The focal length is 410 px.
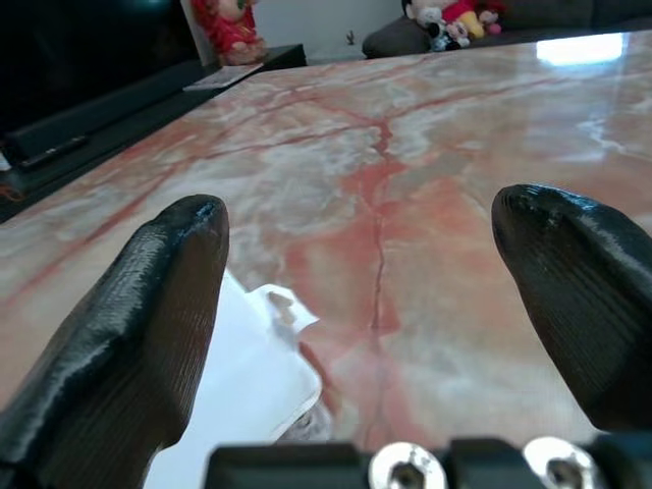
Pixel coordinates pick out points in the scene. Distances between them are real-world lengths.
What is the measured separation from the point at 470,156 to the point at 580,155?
81mm

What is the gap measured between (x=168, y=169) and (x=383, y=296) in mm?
333

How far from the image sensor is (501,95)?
45.4 centimetres

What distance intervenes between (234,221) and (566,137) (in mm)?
288

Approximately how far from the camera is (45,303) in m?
0.298

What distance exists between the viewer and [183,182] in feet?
1.403

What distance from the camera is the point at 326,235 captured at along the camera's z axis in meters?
0.296

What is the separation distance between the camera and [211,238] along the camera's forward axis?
0.086 m

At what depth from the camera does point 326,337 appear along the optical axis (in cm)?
21.8

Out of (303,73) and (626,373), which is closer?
(626,373)

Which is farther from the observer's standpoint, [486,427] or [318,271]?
[318,271]

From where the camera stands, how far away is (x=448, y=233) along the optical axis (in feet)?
0.890

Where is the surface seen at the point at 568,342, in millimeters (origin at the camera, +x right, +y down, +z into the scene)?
(43, 18, 73)

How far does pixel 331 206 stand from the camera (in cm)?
32.8

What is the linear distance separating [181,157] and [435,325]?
1.281ft

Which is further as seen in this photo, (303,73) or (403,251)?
(303,73)

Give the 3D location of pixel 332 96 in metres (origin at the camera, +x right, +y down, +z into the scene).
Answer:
(0.012, -0.203, 0.574)
